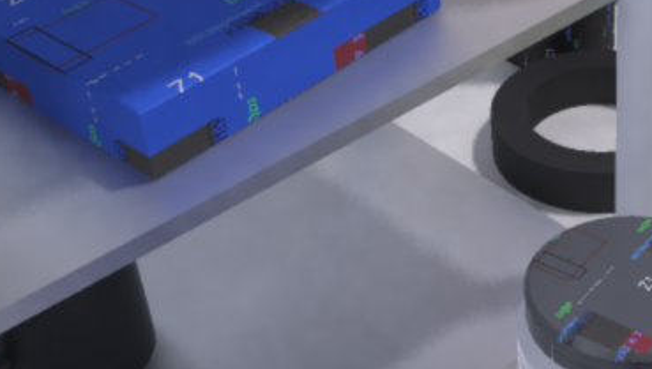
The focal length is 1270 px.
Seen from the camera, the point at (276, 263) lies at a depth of 588 mm.
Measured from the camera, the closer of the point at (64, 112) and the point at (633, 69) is the point at (64, 112).
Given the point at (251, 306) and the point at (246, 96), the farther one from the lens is the point at (251, 306).
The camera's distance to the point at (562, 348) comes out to 403 mm.
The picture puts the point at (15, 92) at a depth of 437 mm.
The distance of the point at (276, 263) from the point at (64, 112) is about 193 mm.
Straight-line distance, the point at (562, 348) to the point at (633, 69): 130 mm.
